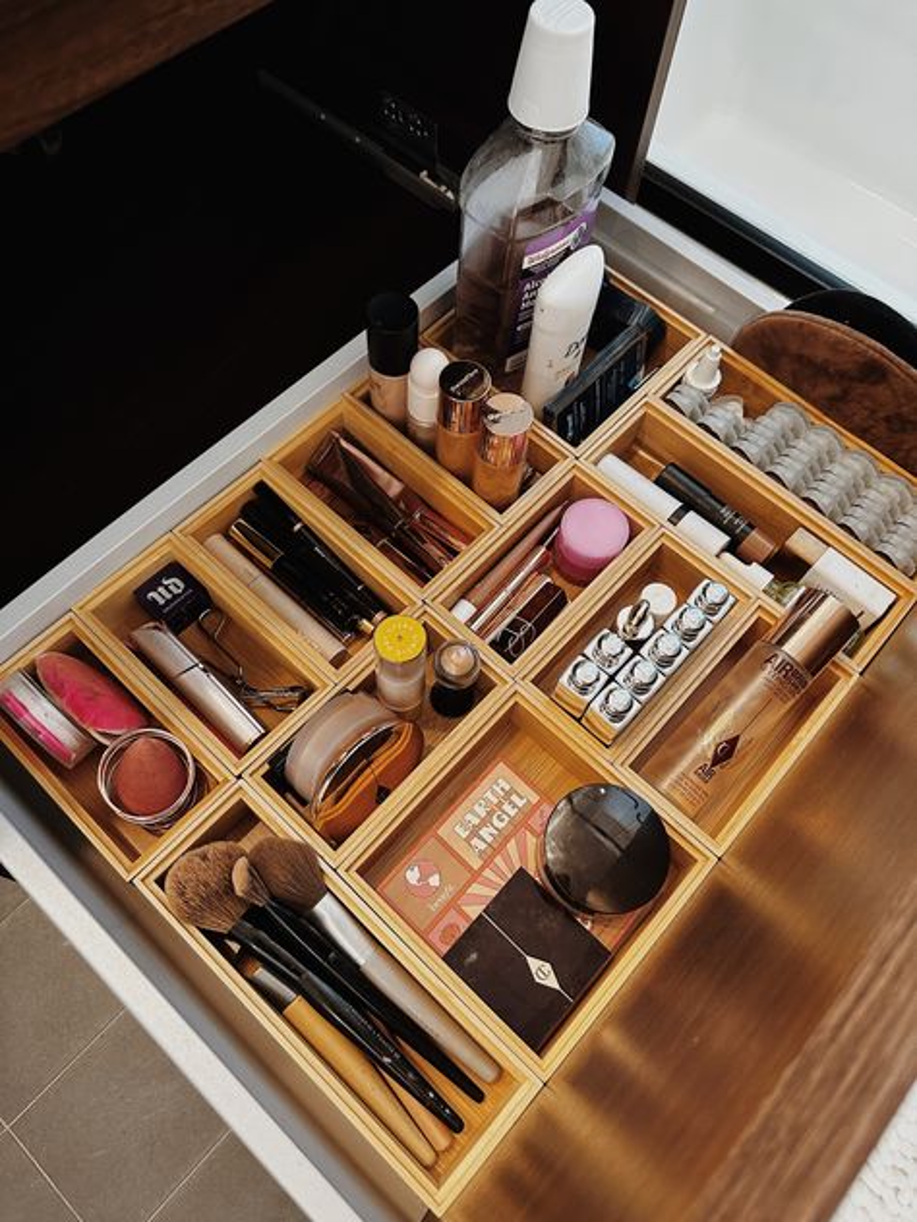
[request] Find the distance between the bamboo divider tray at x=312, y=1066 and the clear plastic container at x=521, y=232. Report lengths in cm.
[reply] 45.1cm
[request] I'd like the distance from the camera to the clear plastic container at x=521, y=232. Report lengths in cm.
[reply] 89.9cm
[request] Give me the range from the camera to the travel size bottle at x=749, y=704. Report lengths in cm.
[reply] 87.5cm
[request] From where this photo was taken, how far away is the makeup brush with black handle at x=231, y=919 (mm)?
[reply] 822mm
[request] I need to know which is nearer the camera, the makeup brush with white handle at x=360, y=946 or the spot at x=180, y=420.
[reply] The makeup brush with white handle at x=360, y=946
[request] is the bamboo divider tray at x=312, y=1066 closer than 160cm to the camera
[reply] Yes
